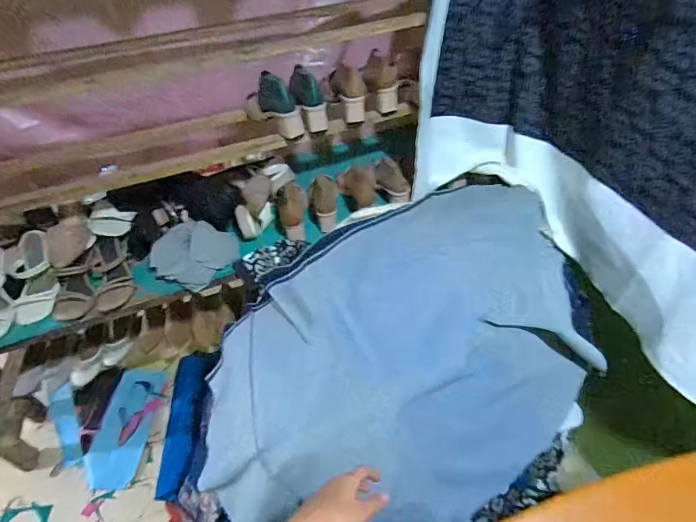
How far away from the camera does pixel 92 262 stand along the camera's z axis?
1018 mm

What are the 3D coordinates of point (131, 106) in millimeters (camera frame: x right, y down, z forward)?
(-596, -425, 1098)

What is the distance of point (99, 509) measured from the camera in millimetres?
1230

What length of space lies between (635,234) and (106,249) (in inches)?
48.41

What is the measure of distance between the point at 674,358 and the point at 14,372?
1630 mm

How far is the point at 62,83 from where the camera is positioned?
1008mm

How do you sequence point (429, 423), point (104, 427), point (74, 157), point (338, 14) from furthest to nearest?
point (104, 427) → point (338, 14) → point (74, 157) → point (429, 423)

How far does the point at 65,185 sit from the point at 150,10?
0.503 metres

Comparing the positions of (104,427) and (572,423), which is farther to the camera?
(104,427)

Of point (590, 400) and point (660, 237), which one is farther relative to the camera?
point (590, 400)

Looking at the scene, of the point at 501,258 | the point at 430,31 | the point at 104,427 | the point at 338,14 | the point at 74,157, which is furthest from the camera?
the point at 104,427

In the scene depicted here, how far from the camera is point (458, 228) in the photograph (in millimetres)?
814

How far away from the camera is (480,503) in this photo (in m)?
0.669

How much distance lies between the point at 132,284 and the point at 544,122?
110.2 cm

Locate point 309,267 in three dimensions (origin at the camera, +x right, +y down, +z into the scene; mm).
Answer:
(-83, 14, 861)

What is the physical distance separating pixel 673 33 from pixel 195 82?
111.1cm

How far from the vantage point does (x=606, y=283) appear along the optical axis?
92.3cm

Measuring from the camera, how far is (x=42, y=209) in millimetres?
1054

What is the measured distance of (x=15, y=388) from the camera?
115.8 centimetres

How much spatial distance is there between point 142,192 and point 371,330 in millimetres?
737

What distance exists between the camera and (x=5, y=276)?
96.7 cm

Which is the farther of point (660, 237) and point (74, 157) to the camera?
point (74, 157)

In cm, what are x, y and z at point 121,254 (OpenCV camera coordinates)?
(-59.2, -1.6, 104.6)
